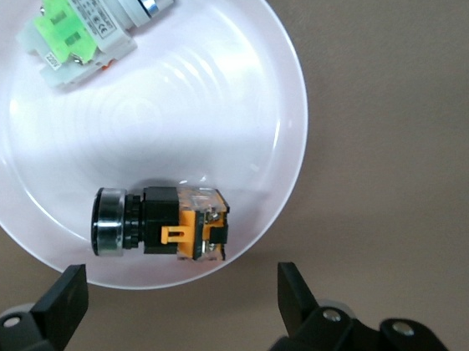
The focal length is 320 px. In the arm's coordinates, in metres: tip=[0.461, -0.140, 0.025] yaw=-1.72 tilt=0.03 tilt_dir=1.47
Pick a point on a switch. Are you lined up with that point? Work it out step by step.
Switch: at (160, 221)
Where the gripper would land: (182, 265)
Offset right in the image ~ -0.010 m
Offset up in the image ~ 0.026 m
Image right, in the arm's axes = (cos(yaw), sin(yaw)) = (cos(-1.72), sin(-1.72)) = (-0.149, -0.989)
Image up, in the arm's axes = (-sin(yaw), cos(yaw)) = (0.989, -0.149)
Move = offset right * image right + offset up * image up = -0.010 * (-0.149, -0.989) + 0.026 * (0.989, -0.149) = (0.027, 0.006) m
Goal = tip + move = (0.461, -0.140) + (0.027, 0.006) = (0.488, -0.134) m
Distance to move = sqrt(0.027**2 + 0.006**2) = 0.028 m
Lined up (within 0.02 m)? 0.028 >= 0.02, so no
